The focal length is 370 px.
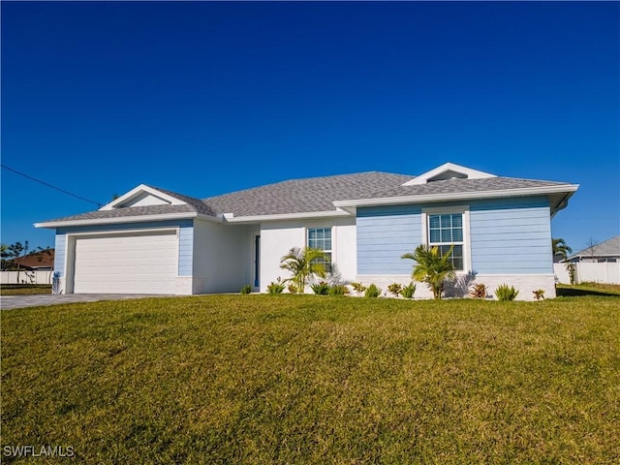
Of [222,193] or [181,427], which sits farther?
[222,193]

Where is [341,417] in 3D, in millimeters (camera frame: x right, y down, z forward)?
(308, 1806, 3605)

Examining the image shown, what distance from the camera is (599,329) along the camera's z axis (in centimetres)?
534

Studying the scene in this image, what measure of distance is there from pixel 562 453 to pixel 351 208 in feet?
30.7

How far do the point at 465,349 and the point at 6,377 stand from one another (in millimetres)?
6003

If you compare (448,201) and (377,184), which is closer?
(448,201)

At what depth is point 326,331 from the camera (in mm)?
5672

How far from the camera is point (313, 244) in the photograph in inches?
520

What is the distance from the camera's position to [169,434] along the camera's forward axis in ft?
11.6

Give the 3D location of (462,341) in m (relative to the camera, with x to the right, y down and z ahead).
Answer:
(2.09, 1.49, 5.04)

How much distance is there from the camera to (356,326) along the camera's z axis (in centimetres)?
586

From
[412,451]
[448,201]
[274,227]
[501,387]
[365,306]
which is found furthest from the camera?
[274,227]

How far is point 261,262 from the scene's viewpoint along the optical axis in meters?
13.8

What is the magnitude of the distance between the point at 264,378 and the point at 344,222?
29.0 feet

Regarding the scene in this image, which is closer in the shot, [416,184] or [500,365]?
[500,365]

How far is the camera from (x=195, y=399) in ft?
13.3

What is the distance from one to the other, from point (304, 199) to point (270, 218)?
2023mm

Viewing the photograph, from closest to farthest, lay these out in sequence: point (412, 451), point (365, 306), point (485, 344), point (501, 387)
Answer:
point (412, 451), point (501, 387), point (485, 344), point (365, 306)

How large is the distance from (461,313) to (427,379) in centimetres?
281

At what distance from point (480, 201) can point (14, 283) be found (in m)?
35.7

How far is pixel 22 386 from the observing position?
4.59 metres

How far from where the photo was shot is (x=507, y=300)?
872 cm

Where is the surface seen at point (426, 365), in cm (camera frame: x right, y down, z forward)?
(140, 160, 441)
